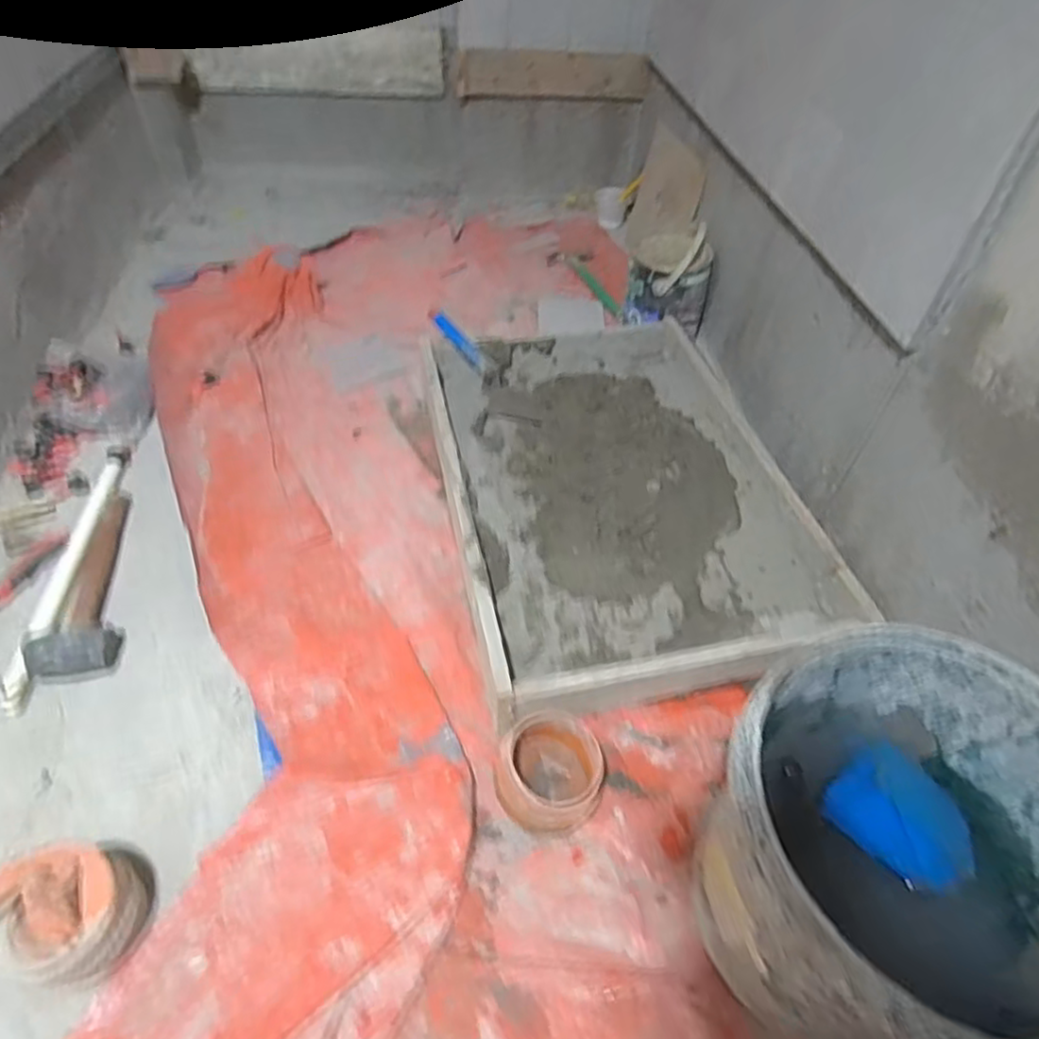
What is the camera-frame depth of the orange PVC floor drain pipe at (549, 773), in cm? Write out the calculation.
Edges: (549, 712), (550, 834)
Real span across the view ≈ 14.0 cm
Apparent span = √((550 - 549)² + (834 - 712)²) = 122 px
Focal length ≈ 670 px
Distance from the camera = focal length · real span / apparent span = 670 · 14.0 / 122 = 76.9 cm
